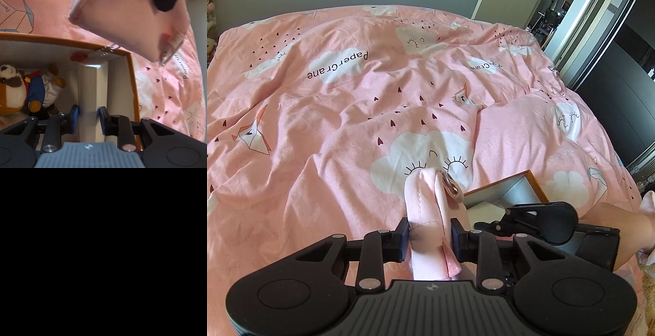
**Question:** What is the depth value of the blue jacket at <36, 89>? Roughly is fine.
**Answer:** Roughly 15 centimeters

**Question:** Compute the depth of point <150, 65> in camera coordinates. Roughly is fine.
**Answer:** Roughly 33 centimeters

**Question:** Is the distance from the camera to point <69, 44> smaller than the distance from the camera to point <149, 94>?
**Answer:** Yes

